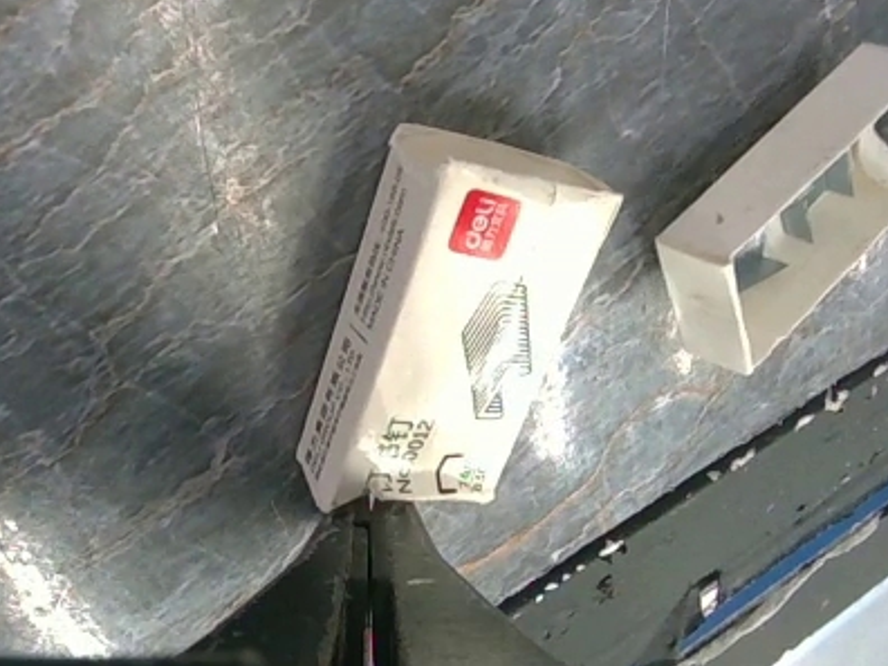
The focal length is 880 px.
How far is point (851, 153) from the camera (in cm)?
16.0
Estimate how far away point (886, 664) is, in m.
0.37
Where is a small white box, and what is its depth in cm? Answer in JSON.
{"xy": [485, 236], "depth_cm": 11.3}
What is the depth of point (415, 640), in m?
0.08
